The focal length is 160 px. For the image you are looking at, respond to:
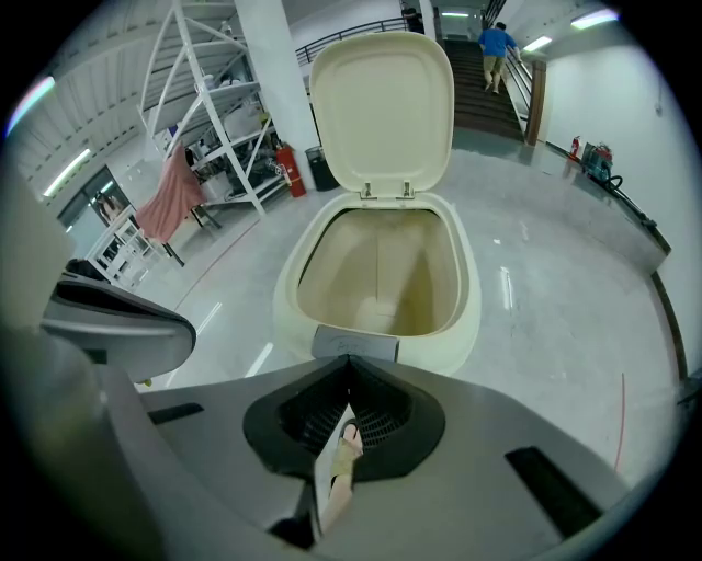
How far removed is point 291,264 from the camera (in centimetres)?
18.6

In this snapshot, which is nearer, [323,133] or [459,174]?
[323,133]

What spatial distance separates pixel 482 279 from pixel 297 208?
1197 millimetres

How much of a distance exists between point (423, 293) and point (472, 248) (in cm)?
49.0

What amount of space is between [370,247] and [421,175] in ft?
0.595

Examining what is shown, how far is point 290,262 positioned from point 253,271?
0.745 meters

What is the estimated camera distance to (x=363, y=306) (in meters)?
0.509

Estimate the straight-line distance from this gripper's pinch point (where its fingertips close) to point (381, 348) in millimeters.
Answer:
30

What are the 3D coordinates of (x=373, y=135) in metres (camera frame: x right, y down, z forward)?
(0.032, -0.209, 0.195)

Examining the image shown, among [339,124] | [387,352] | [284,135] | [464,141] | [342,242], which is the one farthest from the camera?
[284,135]

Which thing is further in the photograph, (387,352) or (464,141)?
(464,141)

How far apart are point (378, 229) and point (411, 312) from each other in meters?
0.275

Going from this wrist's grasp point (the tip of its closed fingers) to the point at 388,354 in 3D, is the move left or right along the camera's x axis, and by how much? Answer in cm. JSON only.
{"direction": "right", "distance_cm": 3.3}

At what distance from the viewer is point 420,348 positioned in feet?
0.368

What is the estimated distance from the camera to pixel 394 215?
11.24 inches

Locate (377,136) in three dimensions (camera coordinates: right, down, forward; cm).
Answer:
(3.8, -20.7, 19.6)

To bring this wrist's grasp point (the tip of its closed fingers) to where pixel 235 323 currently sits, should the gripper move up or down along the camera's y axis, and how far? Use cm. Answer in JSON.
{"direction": "down", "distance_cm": 13.9}

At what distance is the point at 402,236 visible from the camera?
330 millimetres

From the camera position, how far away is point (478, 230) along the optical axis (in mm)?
707

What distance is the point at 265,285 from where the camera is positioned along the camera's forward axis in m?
0.712

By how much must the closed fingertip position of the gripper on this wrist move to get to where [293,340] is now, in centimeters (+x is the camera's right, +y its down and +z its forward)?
(-4.4, 0.1, 3.1)

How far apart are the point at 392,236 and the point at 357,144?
18.7cm

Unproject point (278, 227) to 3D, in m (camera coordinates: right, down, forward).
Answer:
(-0.488, -0.342, 1.022)

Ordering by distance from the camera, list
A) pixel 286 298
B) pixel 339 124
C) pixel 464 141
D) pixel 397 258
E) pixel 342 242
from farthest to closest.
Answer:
1. pixel 464 141
2. pixel 397 258
3. pixel 342 242
4. pixel 339 124
5. pixel 286 298

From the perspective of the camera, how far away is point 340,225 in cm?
28.4

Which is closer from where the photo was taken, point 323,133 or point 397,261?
point 323,133

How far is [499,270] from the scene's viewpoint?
0.555 m
